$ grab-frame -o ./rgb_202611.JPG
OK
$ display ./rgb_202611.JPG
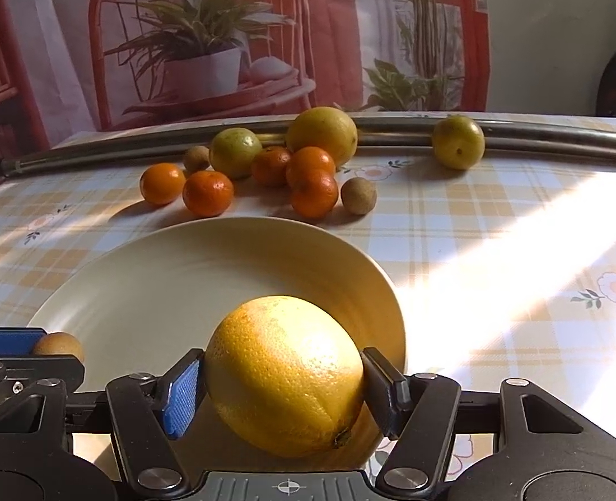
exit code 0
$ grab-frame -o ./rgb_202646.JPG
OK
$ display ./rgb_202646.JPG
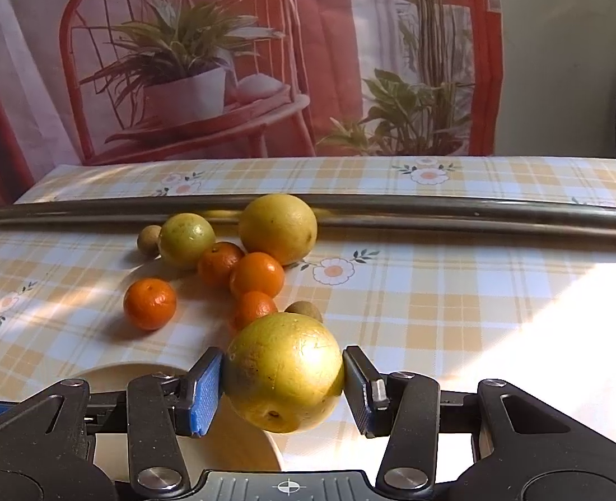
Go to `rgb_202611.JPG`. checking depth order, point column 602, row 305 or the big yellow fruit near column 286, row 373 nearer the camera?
The big yellow fruit near column 286, row 373
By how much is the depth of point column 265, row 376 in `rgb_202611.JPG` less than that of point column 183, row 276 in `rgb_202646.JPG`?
22.6 cm
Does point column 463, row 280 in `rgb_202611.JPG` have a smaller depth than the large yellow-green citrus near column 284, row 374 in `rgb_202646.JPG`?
No
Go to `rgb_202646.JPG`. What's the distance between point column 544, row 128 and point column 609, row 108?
About 26.5 cm
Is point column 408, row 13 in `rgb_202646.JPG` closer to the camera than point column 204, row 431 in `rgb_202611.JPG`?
No
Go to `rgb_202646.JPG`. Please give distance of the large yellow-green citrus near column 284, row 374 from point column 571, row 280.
About 25.5 cm
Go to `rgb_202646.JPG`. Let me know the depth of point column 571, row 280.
About 26.9 cm
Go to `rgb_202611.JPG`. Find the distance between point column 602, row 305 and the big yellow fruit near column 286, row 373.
About 19.5 cm
